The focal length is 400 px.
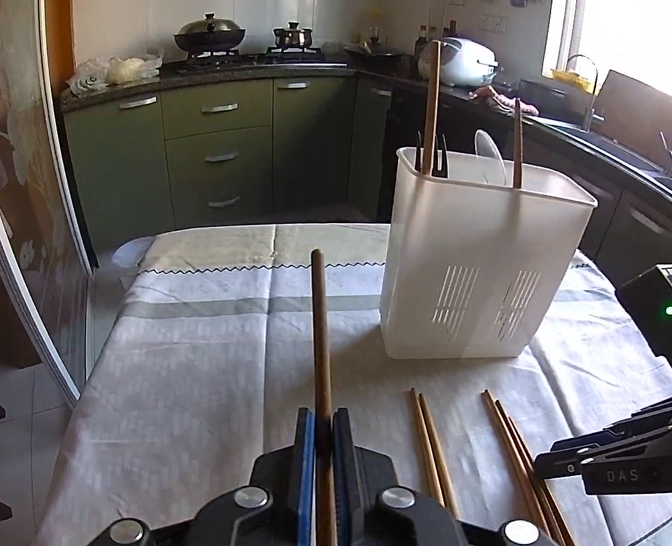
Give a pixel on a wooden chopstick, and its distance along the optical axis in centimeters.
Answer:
(321, 341), 13.6 centimeters

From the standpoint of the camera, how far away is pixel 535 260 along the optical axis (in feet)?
0.841

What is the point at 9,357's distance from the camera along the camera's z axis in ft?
3.606

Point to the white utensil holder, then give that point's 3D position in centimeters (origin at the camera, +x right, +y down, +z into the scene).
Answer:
(479, 263), at (9.7, -0.8, 25.6)

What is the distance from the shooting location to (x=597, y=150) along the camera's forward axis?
2.719 ft

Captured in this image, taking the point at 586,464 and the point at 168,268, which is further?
the point at 168,268

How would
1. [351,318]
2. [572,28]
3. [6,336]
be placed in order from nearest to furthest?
1. [351,318]
2. [6,336]
3. [572,28]

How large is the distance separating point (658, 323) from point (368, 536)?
171mm

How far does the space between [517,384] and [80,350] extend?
1216mm

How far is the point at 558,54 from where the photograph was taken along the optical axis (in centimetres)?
132.7

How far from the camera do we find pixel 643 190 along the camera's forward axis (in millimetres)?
691

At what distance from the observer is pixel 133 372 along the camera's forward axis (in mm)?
279

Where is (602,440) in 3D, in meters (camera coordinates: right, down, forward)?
(0.176, 0.101, 0.198)

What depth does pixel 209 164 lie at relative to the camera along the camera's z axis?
1.595m

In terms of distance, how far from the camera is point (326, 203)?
200.5 centimetres

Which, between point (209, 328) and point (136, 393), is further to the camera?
point (209, 328)

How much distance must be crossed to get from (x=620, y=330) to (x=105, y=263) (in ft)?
6.015

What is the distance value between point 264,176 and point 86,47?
1169 millimetres

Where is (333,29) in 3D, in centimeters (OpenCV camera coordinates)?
(-0.1, -141.5, 197.6)
